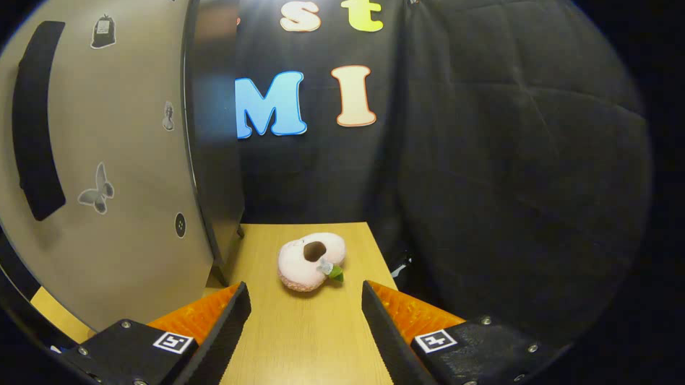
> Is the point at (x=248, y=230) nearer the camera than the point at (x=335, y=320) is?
No.
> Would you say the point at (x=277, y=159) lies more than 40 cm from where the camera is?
Yes.
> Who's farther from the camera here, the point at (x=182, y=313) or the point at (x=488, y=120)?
The point at (x=488, y=120).
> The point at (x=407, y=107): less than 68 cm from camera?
No.
